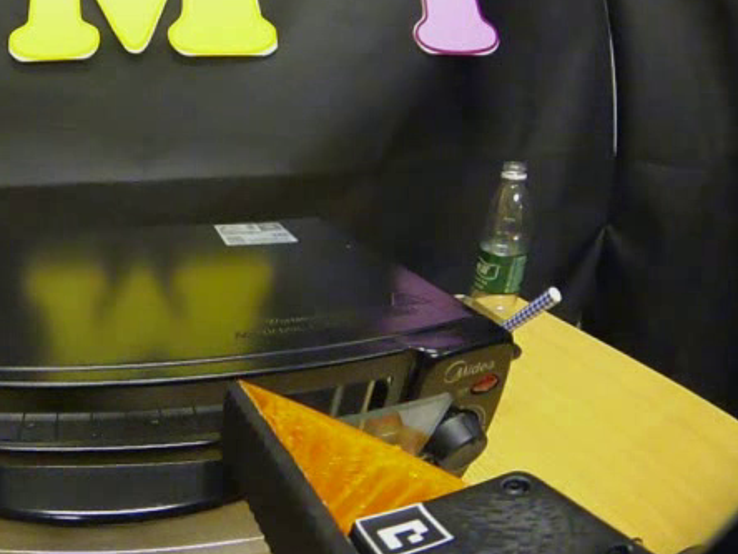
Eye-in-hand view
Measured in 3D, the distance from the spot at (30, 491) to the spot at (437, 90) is 68 centimetres.
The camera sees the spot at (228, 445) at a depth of 15 centimetres.
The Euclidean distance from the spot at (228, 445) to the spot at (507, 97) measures 75 centimetres.
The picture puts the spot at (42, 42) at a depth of 42 centimetres.
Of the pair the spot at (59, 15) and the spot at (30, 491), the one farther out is the spot at (59, 15).
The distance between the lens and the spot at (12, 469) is 13 centimetres.
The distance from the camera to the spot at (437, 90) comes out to 68 centimetres.
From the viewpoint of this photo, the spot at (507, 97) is 76 centimetres away.
